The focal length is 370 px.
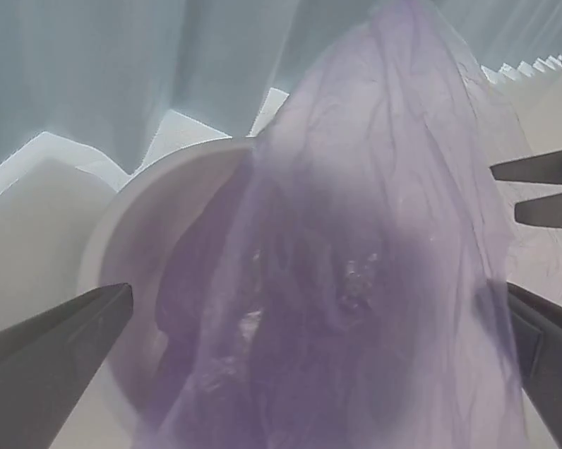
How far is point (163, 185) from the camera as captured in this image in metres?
0.245

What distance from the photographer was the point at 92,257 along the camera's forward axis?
197 mm

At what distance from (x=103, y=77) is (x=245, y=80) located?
0.191m

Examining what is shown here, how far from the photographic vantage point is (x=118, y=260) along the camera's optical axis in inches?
8.84

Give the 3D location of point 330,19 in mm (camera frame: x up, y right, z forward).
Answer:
(319, 78, 511)

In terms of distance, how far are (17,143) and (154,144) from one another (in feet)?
0.658

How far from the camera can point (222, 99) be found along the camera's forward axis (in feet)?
1.655

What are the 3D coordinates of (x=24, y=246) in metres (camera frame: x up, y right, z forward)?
(-0.044, -0.309, 0.404)

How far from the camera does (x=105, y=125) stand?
41.6 cm

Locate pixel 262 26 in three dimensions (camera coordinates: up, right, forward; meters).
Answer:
(0.237, -0.024, 0.399)

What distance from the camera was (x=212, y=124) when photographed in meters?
0.546

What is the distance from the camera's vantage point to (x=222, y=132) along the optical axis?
1.839 ft

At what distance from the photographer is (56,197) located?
45.1 centimetres

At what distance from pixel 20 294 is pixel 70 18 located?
0.311 m

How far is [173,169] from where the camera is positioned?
0.242 m

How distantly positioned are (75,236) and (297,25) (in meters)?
0.460
